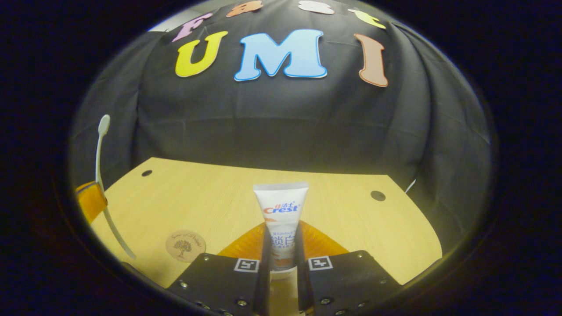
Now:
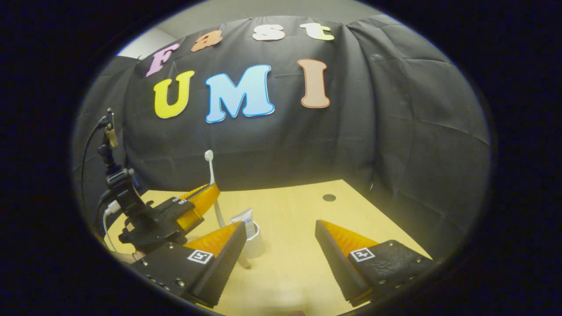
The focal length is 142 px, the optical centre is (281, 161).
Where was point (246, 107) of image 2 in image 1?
[289, 67]
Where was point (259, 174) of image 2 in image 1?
[293, 151]
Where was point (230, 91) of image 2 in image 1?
[270, 49]
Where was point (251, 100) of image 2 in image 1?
[297, 60]
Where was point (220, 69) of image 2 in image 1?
[259, 30]
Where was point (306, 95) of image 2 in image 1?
[364, 68]
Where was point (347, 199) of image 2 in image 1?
[398, 202]
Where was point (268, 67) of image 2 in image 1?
[320, 33]
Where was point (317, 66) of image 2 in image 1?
[374, 45]
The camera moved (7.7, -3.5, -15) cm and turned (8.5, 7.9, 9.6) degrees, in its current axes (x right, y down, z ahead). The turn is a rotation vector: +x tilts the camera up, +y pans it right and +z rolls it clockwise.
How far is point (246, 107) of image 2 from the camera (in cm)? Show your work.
In image 1: (289, 67)
Lens distortion: too large to triangulate
Depth ≈ 62.5 cm
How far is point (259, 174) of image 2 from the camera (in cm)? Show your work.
In image 1: (293, 151)
Lens distortion: small
Without the rotation = (293, 151) rotated by (-8.5, -7.9, -9.6) degrees = (273, 172)
Parallax in x = 273 - 259 = 14 px
Pixels from centre = 273 - 281 = -8 px
Depth = (focal length * move right - pixels from centre * move ahead) / parallax = (142 * 7.7 - (-8) * (-15)) / 14 = (1093.4 - 120) / 14 = 973.4 / 14 = 69.5 cm
